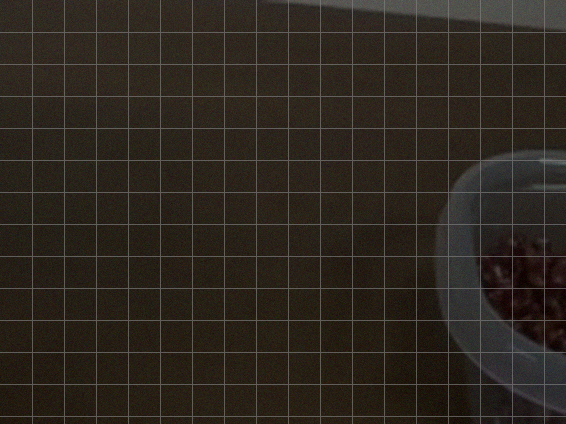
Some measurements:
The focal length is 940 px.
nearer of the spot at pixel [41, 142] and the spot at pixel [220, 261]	the spot at pixel [220, 261]
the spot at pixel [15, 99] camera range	492mm
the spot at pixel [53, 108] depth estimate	485mm
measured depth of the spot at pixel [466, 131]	491mm
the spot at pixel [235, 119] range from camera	487mm
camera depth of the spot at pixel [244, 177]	444mm
